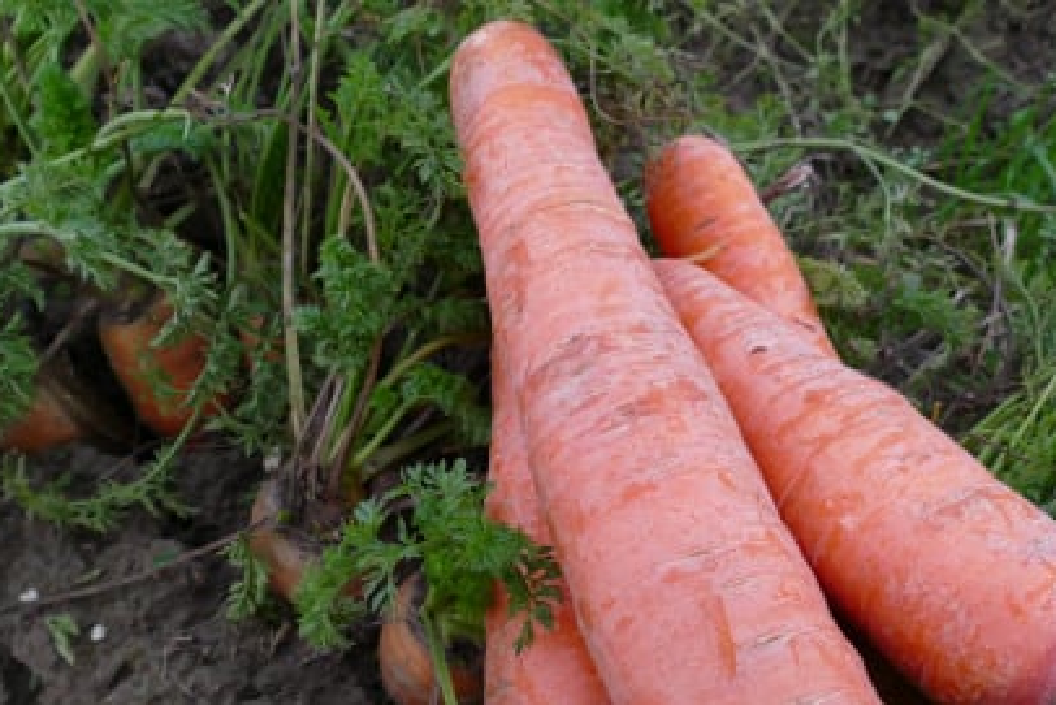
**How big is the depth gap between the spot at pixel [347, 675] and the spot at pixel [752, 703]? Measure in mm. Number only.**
124

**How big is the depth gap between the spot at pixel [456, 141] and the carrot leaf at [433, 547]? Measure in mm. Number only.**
86

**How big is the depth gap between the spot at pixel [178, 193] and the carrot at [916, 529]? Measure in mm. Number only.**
167

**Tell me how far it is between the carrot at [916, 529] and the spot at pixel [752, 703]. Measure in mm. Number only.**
75

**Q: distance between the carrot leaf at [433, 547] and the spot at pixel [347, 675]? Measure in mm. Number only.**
95

